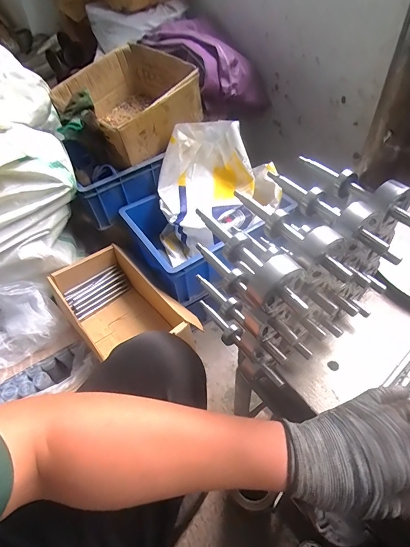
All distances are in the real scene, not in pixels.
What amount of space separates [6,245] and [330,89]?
98.8 cm

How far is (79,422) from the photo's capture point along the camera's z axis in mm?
318

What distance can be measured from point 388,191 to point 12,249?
2.562 ft

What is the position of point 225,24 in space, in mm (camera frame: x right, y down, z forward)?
(70, -866, 1198)

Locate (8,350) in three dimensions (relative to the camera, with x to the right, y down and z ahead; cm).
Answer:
(-47.8, 18.7, 83.8)

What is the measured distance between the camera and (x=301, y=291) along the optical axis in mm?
335

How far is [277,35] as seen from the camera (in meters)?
1.05

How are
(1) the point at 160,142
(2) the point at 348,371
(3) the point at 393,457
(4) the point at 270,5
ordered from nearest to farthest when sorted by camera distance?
(3) the point at 393,457 → (2) the point at 348,371 → (1) the point at 160,142 → (4) the point at 270,5

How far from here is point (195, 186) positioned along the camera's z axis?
3.221ft

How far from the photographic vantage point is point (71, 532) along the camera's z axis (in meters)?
0.36

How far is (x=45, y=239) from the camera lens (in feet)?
2.92

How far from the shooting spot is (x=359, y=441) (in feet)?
1.08

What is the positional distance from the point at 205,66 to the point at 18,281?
75.4 centimetres

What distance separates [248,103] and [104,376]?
40.82 inches

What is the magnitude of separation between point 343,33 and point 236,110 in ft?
1.21

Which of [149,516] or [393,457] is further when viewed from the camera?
[149,516]

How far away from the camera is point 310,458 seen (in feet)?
1.07

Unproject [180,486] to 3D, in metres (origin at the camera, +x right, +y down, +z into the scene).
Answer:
(-0.023, 0.203, 0.329)

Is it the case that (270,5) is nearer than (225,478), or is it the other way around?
(225,478)

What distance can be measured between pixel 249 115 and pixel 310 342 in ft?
3.19

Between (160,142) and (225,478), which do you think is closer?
(225,478)

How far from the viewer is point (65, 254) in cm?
92.6

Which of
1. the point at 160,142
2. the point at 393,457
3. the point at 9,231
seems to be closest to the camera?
the point at 393,457
